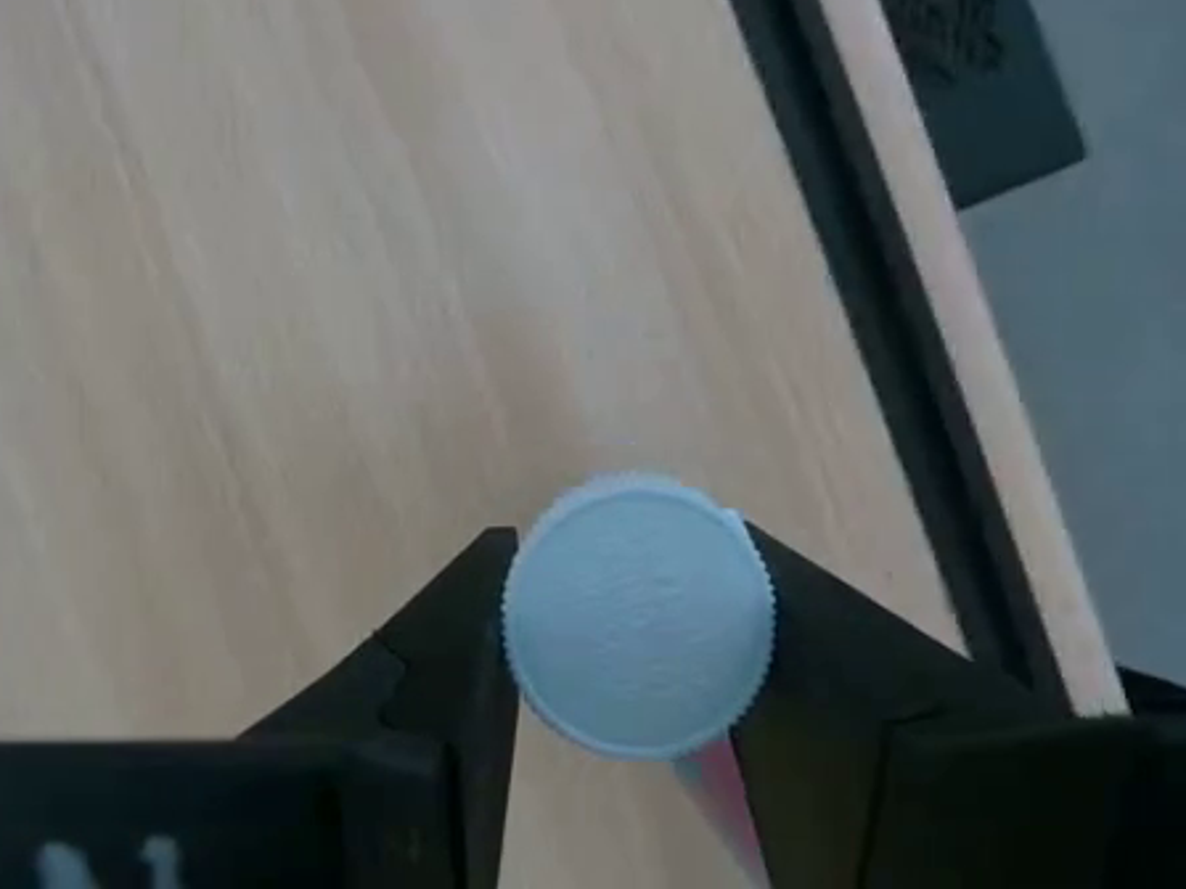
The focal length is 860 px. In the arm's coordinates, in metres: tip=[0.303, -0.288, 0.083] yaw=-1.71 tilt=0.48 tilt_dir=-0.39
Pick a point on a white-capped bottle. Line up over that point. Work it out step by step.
White-capped bottle: pixel (641, 609)
Spot straight below the gripper: (603, 562)
Error right in the picture ≈ -0.003 m
Error up in the picture ≈ -0.003 m
Picture right, in the arm's axes = (cos(yaw), sin(yaw)) = (cos(-1.71), sin(-1.71)) = (-0.139, -0.990)
Picture up, in the arm's axes = (-sin(yaw), cos(yaw)) = (0.990, -0.139)
Move = error right · picture right + error up · picture up = -0.003 · (-0.139, -0.990) + (-0.003) · (0.990, -0.139) = (-0.003, 0.003) m
Goal = tip + move = (0.303, -0.288) + (-0.003, 0.003) = (0.300, -0.285) m
Length of the move = √((-0.003)² + 0.003²) = 0.004 m
Lined up to begin with (within 0.02 m)? 0.004 < 0.02, so yes
